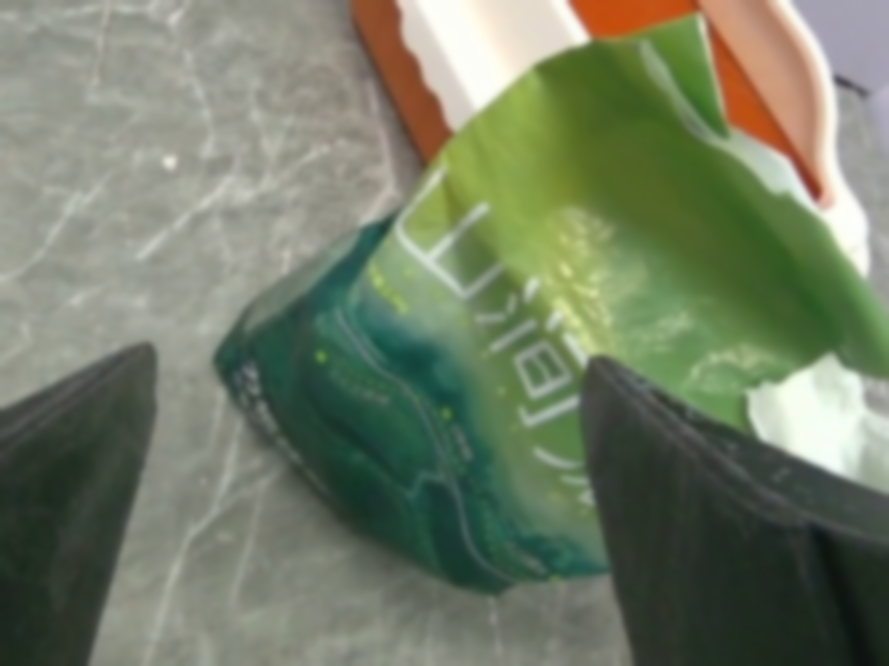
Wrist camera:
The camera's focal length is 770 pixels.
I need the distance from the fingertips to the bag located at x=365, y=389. The bag located at x=365, y=389 is 0.161 metres away.
